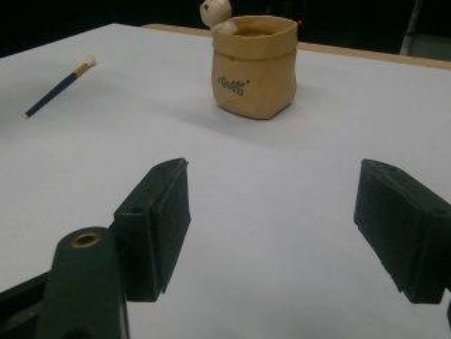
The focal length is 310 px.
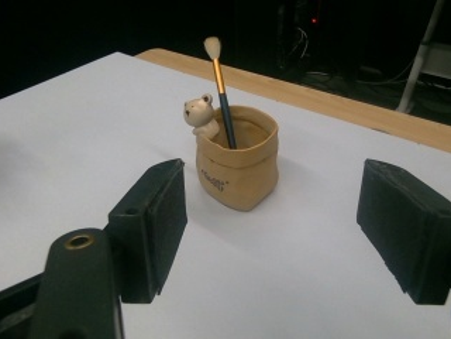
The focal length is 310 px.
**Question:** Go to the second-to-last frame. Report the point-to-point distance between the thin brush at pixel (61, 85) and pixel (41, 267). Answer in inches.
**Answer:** about 11.4 in

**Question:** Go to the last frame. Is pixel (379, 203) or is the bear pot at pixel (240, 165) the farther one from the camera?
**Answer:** the bear pot at pixel (240, 165)

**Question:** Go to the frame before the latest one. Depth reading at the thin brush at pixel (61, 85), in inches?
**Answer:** about 15.8 in

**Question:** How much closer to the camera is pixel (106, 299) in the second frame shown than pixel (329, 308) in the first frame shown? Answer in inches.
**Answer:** 3.6 in

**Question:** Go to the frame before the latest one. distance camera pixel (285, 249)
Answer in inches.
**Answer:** about 6.9 in

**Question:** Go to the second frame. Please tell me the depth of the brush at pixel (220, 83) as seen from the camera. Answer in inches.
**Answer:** about 11.7 in

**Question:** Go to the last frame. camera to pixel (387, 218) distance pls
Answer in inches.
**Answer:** about 3.3 in

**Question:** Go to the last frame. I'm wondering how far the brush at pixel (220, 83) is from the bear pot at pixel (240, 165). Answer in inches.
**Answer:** about 3.5 in

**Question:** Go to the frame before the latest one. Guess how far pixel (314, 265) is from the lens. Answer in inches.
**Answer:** about 6.5 in

